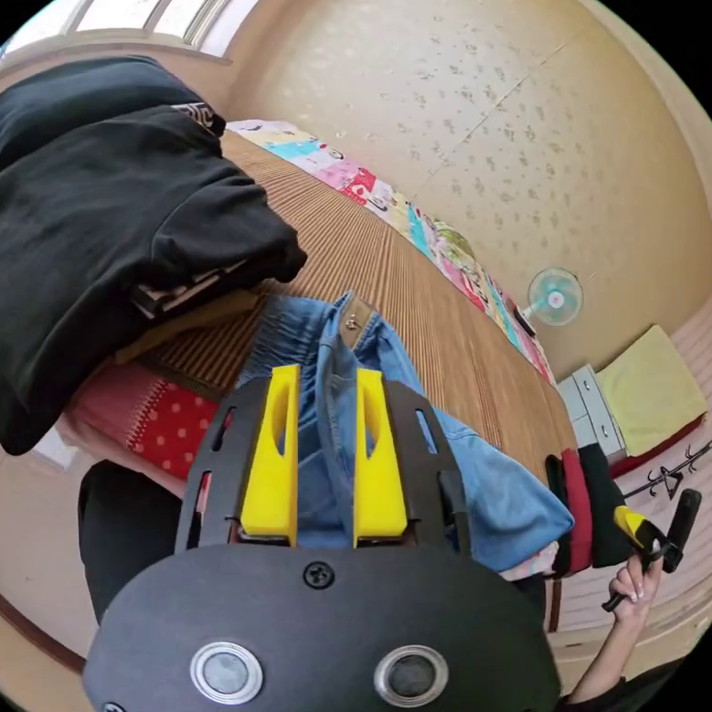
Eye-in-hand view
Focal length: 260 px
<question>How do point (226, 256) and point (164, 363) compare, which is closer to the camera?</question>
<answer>Depth-wise, of point (226, 256) and point (164, 363), the nearer is point (226, 256).</answer>
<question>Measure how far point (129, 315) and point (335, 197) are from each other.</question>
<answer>The segment joining point (129, 315) and point (335, 197) has a length of 98.0 cm.</answer>
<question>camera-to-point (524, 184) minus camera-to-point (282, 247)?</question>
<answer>Point (524, 184) is more remote from the camera than point (282, 247) by 113.7 cm.</answer>
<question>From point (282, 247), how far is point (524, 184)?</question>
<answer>The vector from point (282, 247) to point (524, 184) has a length of 205.8 cm.</answer>
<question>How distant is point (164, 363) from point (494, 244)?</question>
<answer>A straight line from point (494, 244) to point (164, 363) would be 215.8 cm long.</answer>
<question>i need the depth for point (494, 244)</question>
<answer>In camera coordinates, point (494, 244) has a depth of 174.5 cm.</answer>
